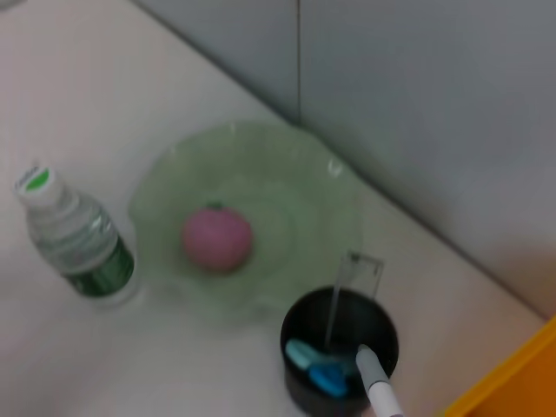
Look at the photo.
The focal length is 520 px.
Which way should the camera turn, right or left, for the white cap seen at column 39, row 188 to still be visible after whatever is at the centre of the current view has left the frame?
left
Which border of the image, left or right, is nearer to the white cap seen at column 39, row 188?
left
